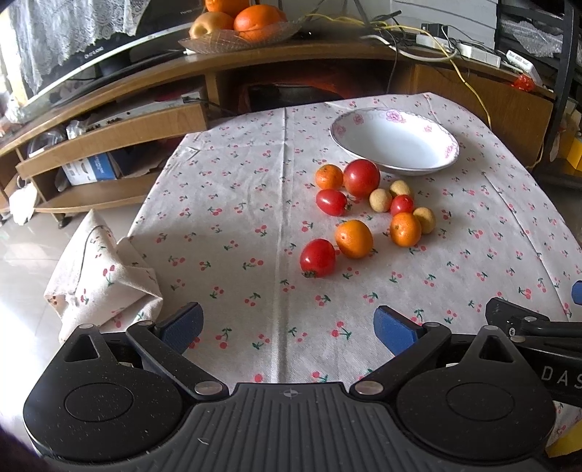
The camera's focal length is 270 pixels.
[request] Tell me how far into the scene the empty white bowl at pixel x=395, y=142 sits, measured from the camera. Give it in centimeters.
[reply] Roughly 36.7 cm.
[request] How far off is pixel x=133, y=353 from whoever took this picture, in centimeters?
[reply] Maybe 8.0 cm.
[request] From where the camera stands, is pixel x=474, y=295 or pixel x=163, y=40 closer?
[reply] The nearer one is pixel x=474, y=295.
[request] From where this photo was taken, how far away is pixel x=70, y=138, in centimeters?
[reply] About 47.5 cm from the camera.
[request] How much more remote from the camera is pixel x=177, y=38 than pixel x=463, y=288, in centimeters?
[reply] Looks like 35.4 cm.
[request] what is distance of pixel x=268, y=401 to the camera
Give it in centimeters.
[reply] Roughly 5.6 cm from the viewpoint.
